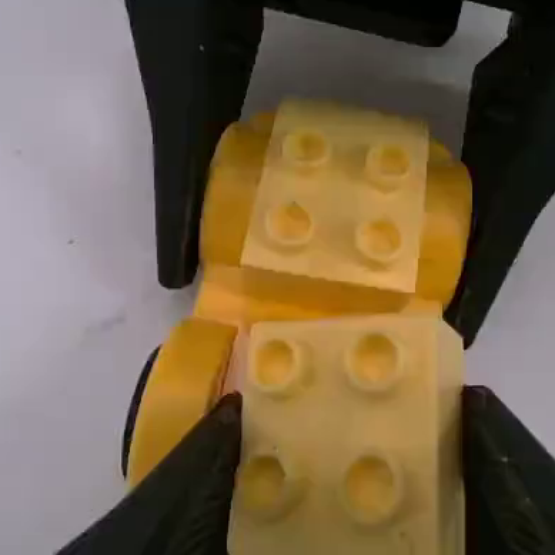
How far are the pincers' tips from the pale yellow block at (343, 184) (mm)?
43 mm, roughly.
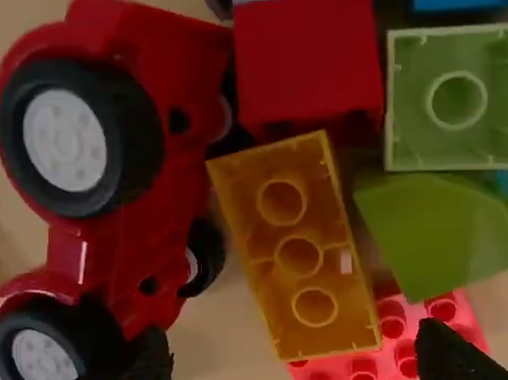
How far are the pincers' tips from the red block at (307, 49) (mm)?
69 mm, roughly.
